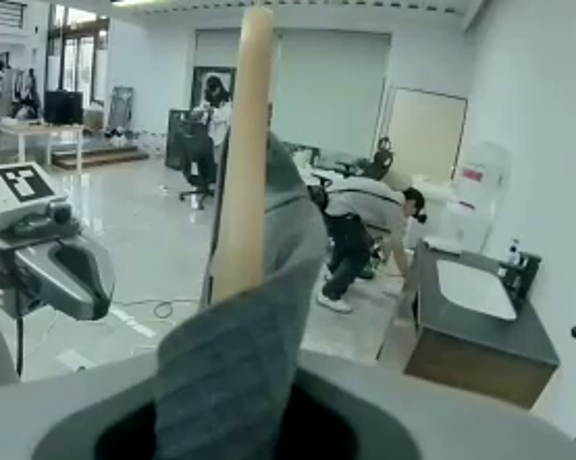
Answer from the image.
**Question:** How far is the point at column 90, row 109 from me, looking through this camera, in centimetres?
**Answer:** 445.4

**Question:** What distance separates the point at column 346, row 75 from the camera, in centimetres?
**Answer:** 416.4

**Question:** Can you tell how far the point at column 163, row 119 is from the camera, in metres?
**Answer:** 4.724

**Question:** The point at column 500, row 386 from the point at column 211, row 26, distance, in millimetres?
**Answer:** 5271

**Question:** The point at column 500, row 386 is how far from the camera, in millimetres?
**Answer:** 868

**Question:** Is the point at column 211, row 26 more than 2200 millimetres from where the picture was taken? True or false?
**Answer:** True

